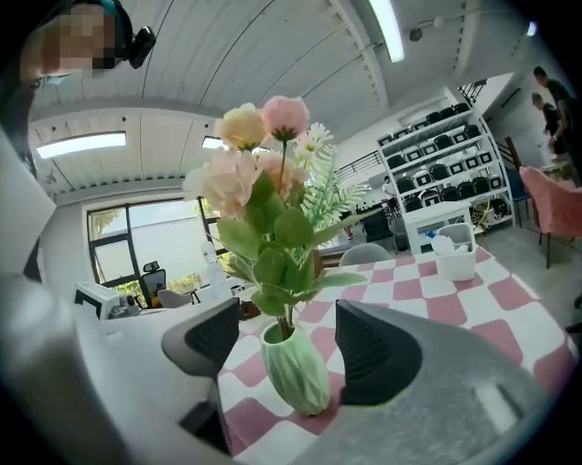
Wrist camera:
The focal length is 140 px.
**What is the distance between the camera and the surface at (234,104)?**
Roughly 1.45 metres

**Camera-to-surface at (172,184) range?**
Roughly 2.37 metres

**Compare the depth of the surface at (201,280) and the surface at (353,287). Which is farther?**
The surface at (201,280)

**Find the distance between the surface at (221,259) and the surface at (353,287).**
Roughly 3.60 metres

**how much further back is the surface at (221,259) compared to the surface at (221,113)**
Roughly 1.90 metres

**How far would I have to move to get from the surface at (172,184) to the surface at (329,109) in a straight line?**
Roughly 3.52 metres

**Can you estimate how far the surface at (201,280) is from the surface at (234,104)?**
Roughly 3.52 metres

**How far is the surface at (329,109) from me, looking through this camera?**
Roughly 2.06 metres

